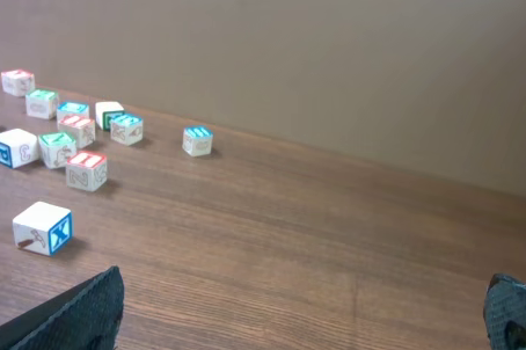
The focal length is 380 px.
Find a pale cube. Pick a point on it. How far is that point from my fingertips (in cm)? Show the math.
Where the fingertips would meet: pixel (303, 292), depth ≈ 9.5 cm
Pale cube: pixel (44, 224), depth ≈ 30.4 cm
Forward = object depth − fingertip depth = 30.4 − 9.5 = 20.9 cm
Right of the fingertips ≈ -21.2 cm
Down from the fingertips ≈ 2.2 cm
Distance = √(forward² + right² + down²) = √(20.9² + (-21.2)² + 2.2²) = 29.9 cm
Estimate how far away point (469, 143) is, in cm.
63.0
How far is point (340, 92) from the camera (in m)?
0.607
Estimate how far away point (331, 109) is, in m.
0.620
